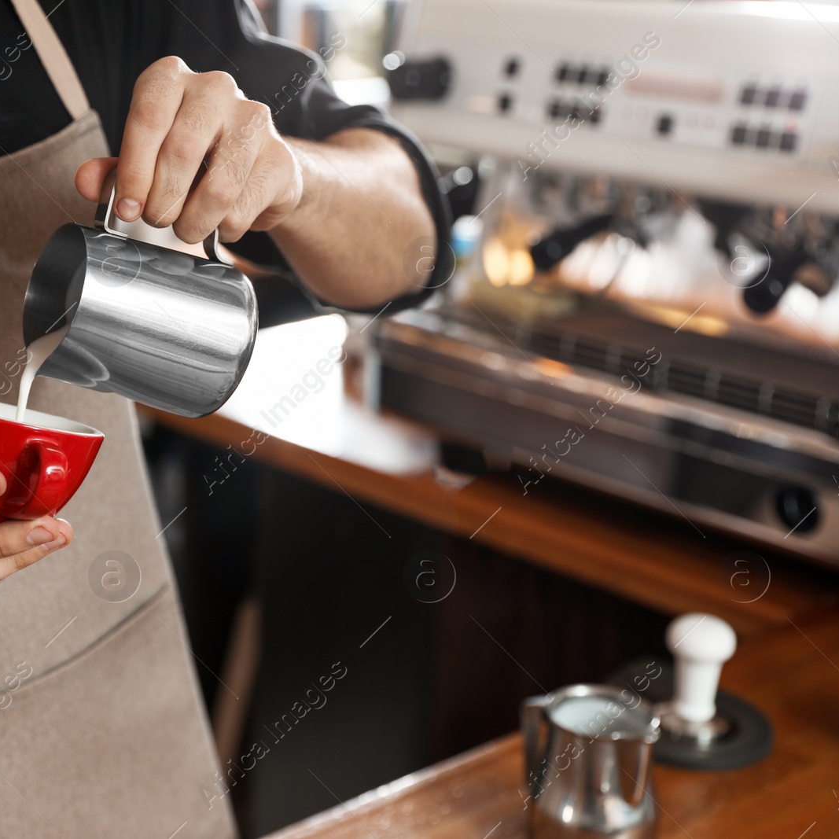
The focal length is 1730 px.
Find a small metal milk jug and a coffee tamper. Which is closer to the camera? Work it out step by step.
Small metal milk jug: at (141, 312), depth ≈ 77.8 cm
Coffee tamper: at (697, 698), depth ≈ 99.2 cm
Comparison: 77.8 < 99.2
Closer to the camera: small metal milk jug
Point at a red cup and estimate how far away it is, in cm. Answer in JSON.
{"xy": [5, 450], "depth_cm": 76.6}
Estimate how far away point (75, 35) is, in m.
0.949
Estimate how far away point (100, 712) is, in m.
1.018
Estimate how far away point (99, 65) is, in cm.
96.8
